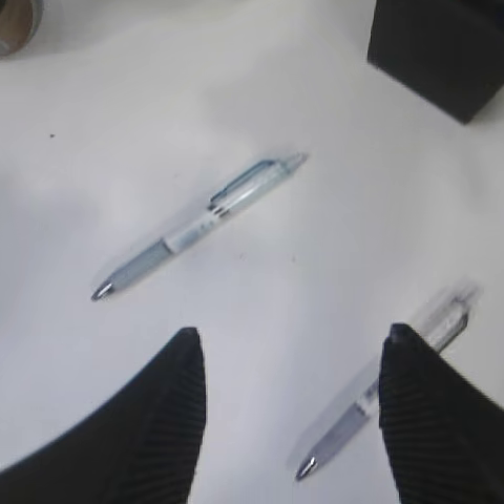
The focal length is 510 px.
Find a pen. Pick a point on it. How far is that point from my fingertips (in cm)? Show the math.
Where the fingertips would meet: at (290, 339), depth ≈ 12.1 cm
Pen: at (267, 173), depth ≈ 30.4 cm
Ahead = object depth − fingertip depth = 30.4 − 12.1 = 18.3 cm
Right of the fingertips ≈ -1.6 cm
Down from the fingertips ≈ -6.0 cm
Distance = √(ahead² + right² + down²) = √(18.3² + (-1.6)² + (-6.0)²) = 19.3 cm
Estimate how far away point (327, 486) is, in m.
0.294
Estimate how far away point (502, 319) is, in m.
0.290
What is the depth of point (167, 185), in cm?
31.2
